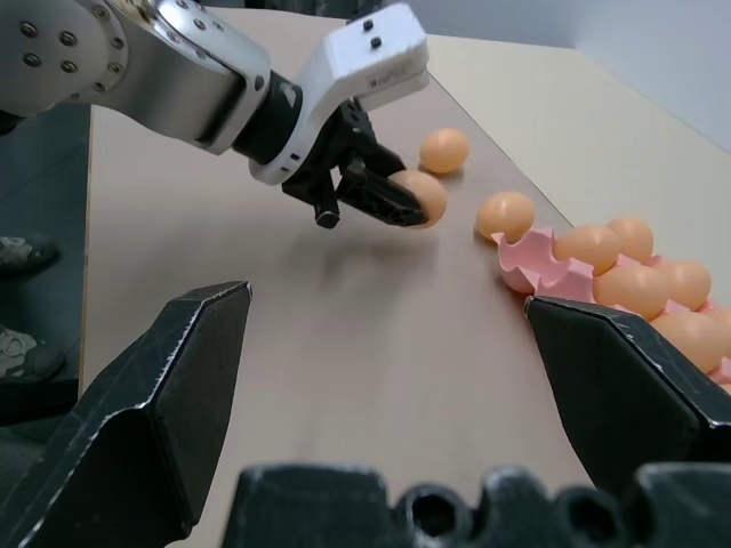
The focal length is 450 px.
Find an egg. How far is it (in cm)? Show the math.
Location: (420, 199)
Edges: (410, 169), (438, 222)
Apparent size = √((438 - 410)² + (222 - 169)²) = 60 px
Actual size ≈ 4.2 cm
Distance from the camera = focal length × actual size / apparent size = 450 × 4.2 / 60 = 31.5 cm
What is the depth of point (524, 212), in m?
0.346
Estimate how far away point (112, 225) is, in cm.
28.5
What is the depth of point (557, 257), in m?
0.323
